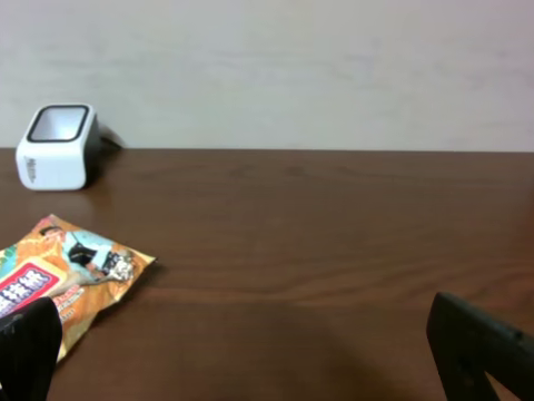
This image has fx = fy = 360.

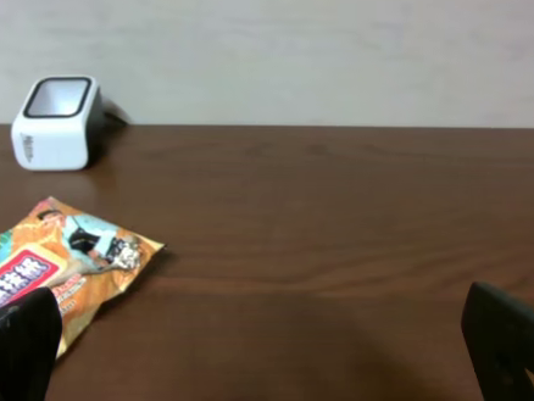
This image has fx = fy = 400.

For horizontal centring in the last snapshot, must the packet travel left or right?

right

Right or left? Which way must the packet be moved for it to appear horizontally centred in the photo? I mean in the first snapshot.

right

